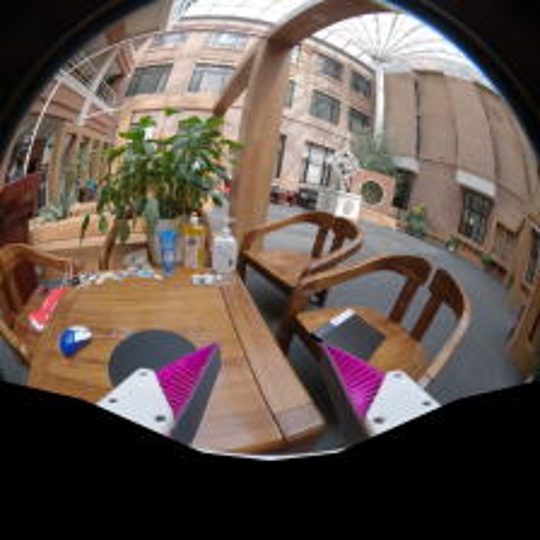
<question>What's the z-distance of the dark round mouse mat from the camera? A rough figure will do. (Use "N/A" if it's out of view.)</question>
<answer>352 mm</answer>
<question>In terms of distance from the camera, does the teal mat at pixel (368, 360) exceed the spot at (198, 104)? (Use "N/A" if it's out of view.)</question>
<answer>N/A</answer>
<question>How far into the scene is the spot at (148, 343), counting from the camera? A rough figure will do.</question>
<answer>389 mm</answer>
<question>What's the z-distance of the spot at (153, 141) from the camera? A rough figure will do.</question>
<answer>802 mm</answer>
<question>In this photo, does the wooden table at pixel (169, 309) lie less than 400 mm from the point the shot was taken from? (Use "N/A" if it's out of view.)</question>
<answer>no</answer>
